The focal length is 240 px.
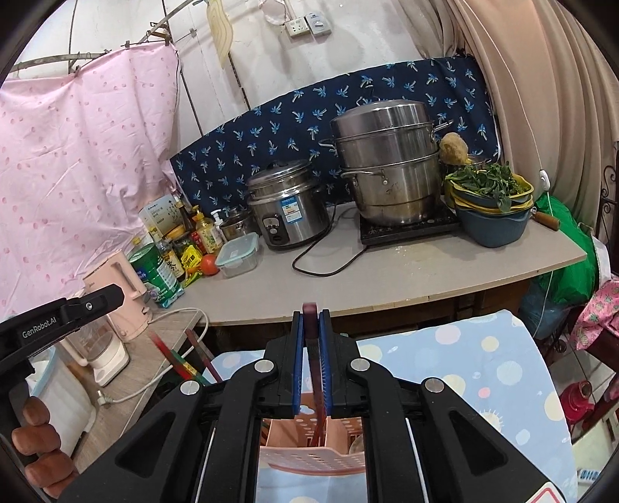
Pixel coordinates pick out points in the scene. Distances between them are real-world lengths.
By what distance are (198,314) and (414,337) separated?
0.529m

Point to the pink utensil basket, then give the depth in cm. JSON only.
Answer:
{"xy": [310, 457], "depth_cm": 17.8}

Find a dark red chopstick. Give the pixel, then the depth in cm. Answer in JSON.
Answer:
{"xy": [312, 348], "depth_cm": 11.6}

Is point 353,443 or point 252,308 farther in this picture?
point 252,308

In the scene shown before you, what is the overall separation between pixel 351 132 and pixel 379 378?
1.898 ft

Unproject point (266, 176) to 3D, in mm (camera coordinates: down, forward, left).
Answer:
(-256, 694, 136)

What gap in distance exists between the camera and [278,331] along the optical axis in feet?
1.892

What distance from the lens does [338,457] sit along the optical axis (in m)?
0.175

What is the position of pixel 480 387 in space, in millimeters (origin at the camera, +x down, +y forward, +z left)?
(190, 253, -252)

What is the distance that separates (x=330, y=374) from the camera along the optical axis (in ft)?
0.238

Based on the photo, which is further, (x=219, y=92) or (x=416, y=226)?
(x=219, y=92)

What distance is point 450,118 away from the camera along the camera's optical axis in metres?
0.661

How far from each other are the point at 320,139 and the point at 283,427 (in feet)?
2.971

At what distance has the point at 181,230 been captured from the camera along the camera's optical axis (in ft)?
3.142

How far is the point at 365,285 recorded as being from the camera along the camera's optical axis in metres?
0.520

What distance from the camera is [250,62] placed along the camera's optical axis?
0.780 meters

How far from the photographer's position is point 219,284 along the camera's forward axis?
0.750 meters

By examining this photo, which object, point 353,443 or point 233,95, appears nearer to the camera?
point 353,443
